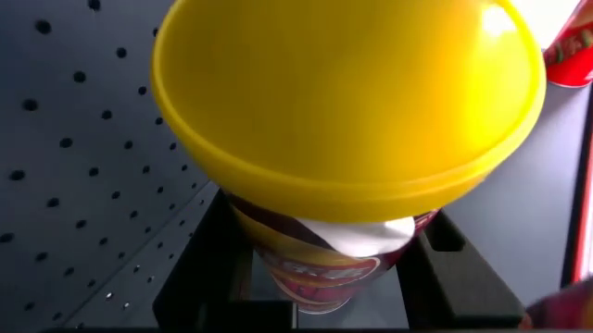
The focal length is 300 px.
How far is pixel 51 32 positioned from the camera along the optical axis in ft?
0.478

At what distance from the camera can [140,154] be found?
0.209 metres

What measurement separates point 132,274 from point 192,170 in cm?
9.4

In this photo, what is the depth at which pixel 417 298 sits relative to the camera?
78 mm

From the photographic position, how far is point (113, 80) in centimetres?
17.7

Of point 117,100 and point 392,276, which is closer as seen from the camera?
point 117,100

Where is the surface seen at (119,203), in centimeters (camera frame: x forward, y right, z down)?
(20.8, -12.3, 2.3)

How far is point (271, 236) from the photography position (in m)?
0.066

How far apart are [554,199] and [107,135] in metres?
0.371

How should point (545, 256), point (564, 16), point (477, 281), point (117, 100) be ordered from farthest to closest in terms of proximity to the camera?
1. point (564, 16)
2. point (545, 256)
3. point (117, 100)
4. point (477, 281)

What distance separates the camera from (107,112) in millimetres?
183

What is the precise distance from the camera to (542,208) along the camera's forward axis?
0.272 meters

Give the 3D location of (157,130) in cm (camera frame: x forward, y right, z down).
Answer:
(21.4, -9.9, -2.8)

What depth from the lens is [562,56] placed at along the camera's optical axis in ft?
1.227

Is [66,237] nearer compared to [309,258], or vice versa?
[309,258]

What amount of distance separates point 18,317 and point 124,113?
13.8 centimetres

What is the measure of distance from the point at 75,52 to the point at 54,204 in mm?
88

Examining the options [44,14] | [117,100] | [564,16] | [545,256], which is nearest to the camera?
[44,14]

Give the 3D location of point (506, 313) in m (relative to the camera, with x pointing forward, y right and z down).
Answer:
(0.061, 0.043, 0.030)

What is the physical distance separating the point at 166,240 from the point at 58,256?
0.261 ft

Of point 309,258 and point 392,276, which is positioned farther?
point 392,276

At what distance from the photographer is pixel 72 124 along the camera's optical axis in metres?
0.167

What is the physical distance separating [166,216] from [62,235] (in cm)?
7.4
